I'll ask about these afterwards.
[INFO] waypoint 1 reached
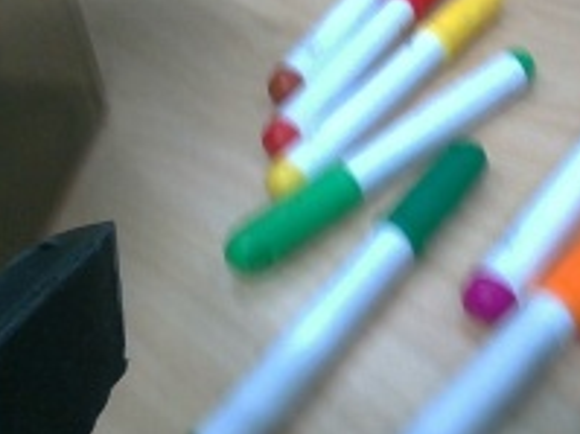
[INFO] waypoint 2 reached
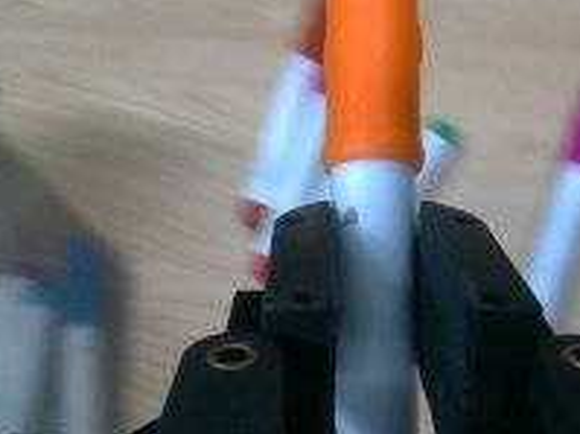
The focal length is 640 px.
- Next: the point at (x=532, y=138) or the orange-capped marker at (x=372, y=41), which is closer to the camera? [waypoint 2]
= orange-capped marker at (x=372, y=41)
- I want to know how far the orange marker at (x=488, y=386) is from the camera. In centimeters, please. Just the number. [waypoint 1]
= 15.5
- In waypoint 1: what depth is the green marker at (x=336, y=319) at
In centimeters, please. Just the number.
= 17.4
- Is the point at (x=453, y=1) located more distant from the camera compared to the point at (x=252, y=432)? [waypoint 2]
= Yep
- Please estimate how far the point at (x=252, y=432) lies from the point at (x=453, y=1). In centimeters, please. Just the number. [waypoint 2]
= 29.7
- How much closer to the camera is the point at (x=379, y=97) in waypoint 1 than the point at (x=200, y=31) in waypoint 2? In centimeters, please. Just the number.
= 14.2
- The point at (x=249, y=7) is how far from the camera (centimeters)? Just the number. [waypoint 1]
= 29.6
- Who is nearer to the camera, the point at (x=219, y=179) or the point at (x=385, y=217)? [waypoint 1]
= point at (x=385, y=217)
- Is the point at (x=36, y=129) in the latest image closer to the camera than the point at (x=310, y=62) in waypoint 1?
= Nope
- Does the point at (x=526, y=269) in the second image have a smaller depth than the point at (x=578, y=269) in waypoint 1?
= Nope
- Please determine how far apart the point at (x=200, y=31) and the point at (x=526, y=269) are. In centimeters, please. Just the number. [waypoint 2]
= 23.2
